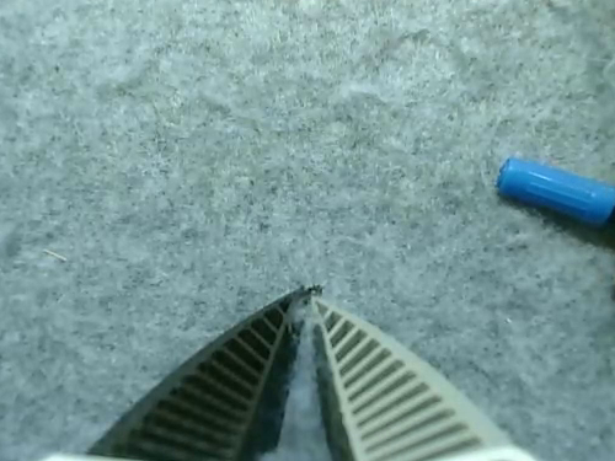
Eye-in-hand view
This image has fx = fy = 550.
the spot at (x=51, y=197) camera distance = 0.142 m
distance between the spot at (x=21, y=382) and the spot at (x=405, y=274) = 0.096 m
depth reading for the spot at (x=28, y=44) = 0.149 m
nearer of the spot at (x=233, y=408) and the spot at (x=85, y=311) = the spot at (x=233, y=408)
Distance (the spot at (x=28, y=44), the spot at (x=267, y=266)) = 0.086 m
the spot at (x=85, y=311) to the spot at (x=233, y=408) straight line = 0.060 m
the spot at (x=267, y=266) z-depth = 0.137 m
